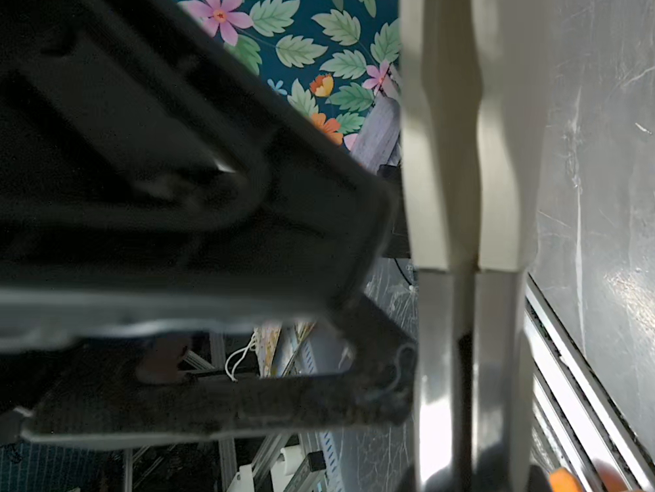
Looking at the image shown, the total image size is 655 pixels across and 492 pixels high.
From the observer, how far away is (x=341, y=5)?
0.654 metres

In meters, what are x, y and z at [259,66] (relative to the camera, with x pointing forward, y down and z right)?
(0.701, -0.246, -0.089)

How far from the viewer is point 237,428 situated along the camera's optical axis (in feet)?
0.334

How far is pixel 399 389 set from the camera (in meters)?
0.094

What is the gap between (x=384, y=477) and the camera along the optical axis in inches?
24.44

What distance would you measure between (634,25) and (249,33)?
50.4 centimetres

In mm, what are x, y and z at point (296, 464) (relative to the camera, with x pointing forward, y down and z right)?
(861, 367, -43)

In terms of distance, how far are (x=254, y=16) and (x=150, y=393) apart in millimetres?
632

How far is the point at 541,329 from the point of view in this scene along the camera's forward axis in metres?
0.402

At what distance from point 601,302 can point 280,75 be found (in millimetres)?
559

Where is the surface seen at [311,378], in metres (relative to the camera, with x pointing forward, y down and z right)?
(0.101, 0.026, -0.002)

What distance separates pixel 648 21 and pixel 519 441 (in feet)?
1.336

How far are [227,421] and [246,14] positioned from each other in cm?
64.3

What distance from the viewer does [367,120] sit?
68.7 cm

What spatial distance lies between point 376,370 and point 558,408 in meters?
0.366

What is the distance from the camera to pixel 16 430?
0.387 ft

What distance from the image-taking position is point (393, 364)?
0.096m

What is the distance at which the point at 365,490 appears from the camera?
662mm
